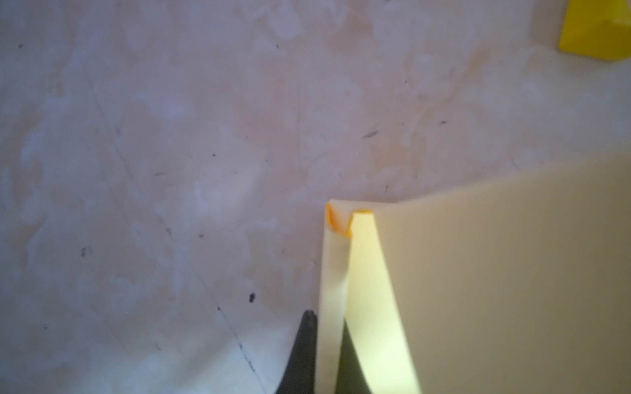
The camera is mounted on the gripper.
Looking at this photo, what's the depth of the spot at 334,31 (centimeters)?

10

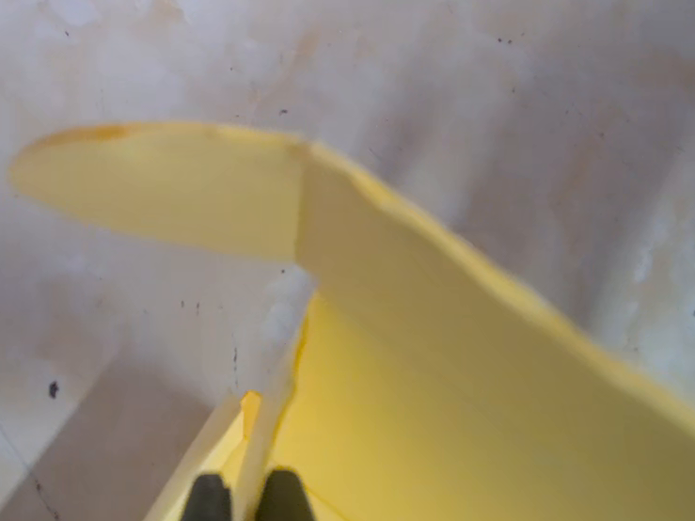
Looking at this photo, what's the depth of the spot at 500,117 (centimeters)?

28

